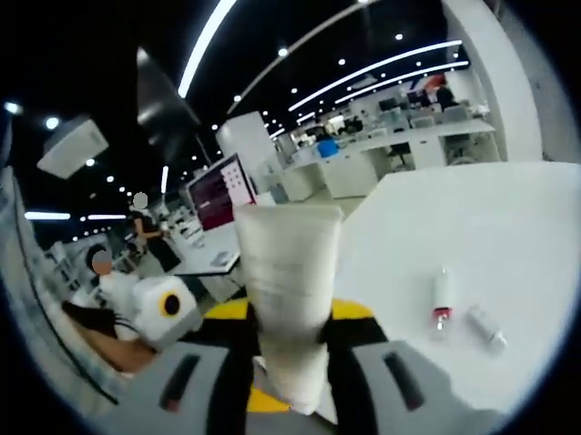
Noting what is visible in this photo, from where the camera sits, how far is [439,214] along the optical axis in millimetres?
500

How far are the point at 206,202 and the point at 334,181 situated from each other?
2663mm

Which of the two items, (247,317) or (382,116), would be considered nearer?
(247,317)

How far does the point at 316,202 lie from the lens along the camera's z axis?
3533 millimetres

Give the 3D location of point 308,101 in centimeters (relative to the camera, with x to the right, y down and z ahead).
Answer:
(55.5, -362.7, 515.7)

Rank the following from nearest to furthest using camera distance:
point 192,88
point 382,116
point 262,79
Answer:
point 192,88, point 262,79, point 382,116

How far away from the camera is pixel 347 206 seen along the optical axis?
9.150ft

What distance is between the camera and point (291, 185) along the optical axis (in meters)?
3.994

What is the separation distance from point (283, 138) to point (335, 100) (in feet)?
6.811

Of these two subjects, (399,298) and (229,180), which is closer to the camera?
(399,298)

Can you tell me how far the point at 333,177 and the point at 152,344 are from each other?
316.4cm

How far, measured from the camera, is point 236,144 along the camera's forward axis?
4.348m

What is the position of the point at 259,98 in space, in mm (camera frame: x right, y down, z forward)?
(-809, -3057, 4180)

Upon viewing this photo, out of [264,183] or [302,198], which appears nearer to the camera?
[302,198]

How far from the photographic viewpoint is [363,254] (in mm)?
537

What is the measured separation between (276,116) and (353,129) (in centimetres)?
231.6

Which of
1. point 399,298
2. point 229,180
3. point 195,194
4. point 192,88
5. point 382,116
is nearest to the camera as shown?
point 399,298

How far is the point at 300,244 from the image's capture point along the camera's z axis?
79mm

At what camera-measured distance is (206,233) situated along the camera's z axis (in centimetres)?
76.0

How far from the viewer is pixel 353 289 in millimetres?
430

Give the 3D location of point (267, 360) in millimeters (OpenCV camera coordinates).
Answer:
(-15, 91, 95)

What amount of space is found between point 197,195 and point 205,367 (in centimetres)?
79.1

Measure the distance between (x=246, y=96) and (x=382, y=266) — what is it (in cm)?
465.4
